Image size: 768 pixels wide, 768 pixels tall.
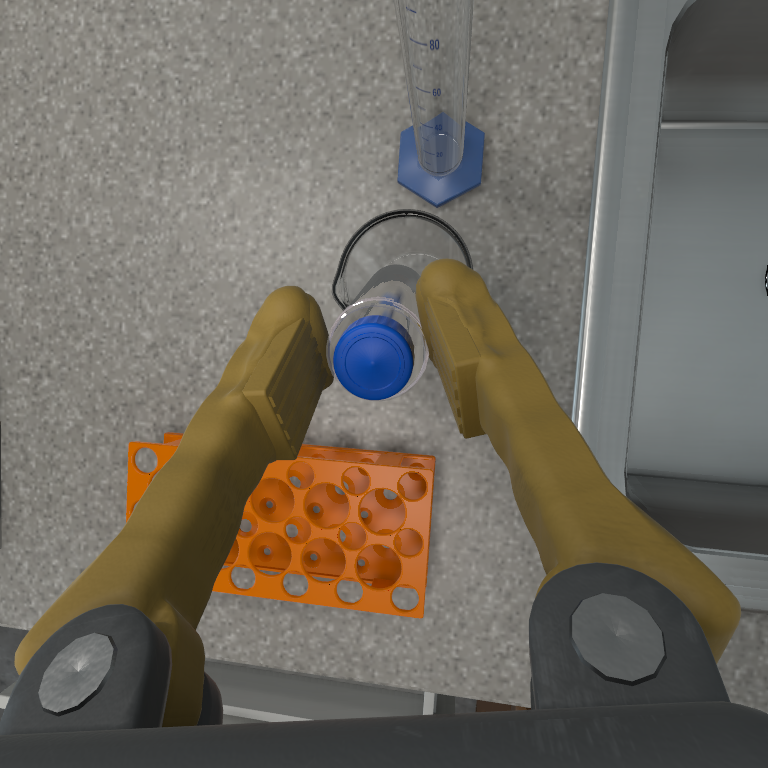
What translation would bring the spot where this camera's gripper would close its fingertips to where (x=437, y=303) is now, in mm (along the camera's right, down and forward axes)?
(15, -2, -20)

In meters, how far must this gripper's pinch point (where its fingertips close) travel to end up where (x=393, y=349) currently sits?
0.019

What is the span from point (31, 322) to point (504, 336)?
1.370 feet

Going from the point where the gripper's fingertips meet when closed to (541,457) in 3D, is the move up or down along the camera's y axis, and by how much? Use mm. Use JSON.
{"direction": "down", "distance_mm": 28}

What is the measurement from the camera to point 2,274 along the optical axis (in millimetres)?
388

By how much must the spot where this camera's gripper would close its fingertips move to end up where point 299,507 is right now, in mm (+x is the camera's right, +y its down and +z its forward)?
(-52, 97, 183)

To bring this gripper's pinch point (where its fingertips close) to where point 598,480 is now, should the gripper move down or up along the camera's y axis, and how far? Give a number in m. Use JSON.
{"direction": "down", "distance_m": 0.031}

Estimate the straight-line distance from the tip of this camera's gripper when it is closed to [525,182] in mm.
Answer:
252

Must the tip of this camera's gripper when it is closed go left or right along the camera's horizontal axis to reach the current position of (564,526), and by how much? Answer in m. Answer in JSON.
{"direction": "right", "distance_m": 0.027}

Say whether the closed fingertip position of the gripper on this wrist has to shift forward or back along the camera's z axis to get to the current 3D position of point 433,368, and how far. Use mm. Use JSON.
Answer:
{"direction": "forward", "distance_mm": 213}

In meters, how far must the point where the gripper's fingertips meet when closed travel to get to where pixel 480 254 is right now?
0.228

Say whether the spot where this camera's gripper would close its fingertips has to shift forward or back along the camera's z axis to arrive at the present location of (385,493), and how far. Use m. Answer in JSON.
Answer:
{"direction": "forward", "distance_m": 0.222}

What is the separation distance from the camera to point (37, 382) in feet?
1.277

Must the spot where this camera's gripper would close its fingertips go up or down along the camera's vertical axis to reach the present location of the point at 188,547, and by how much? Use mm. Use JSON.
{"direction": "down", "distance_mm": 44}

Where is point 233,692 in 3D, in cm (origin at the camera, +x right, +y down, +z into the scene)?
(-19.8, 40.5, 64.4)

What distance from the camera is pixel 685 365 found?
19.07 inches

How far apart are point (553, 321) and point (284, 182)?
0.215 meters

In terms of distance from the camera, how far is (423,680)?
1.182ft

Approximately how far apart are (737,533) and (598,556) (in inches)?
15.22

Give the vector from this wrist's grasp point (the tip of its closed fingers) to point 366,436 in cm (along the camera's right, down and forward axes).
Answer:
(-1.0, 5.5, 22.2)
